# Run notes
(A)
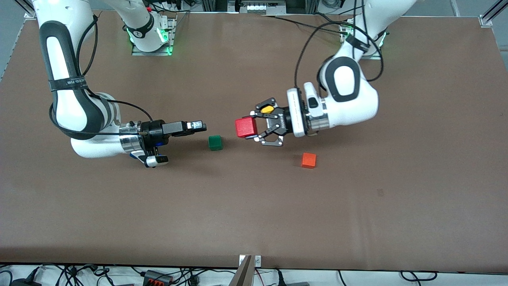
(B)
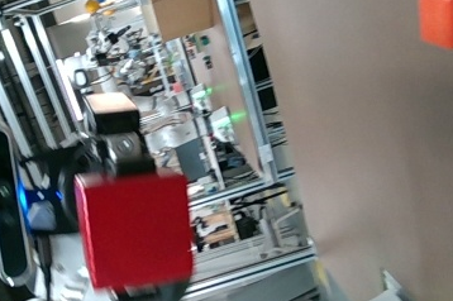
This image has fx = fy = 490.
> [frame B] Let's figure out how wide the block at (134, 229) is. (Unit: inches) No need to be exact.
~2 in
